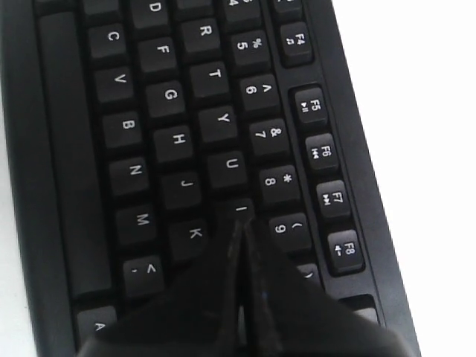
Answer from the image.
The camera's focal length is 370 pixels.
[request] I'd like to know the vertical offset, gripper frame, from my fingers' line to the keyboard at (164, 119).
[reply] 39 millimetres up
[request] Project the fingertip-to-keyboard vector onto the approach axis: how long is it?
[reply] 43 millimetres
[request] Find the left/right offset of the keyboard relative to the tips of the gripper.
[reply] 30 millimetres left
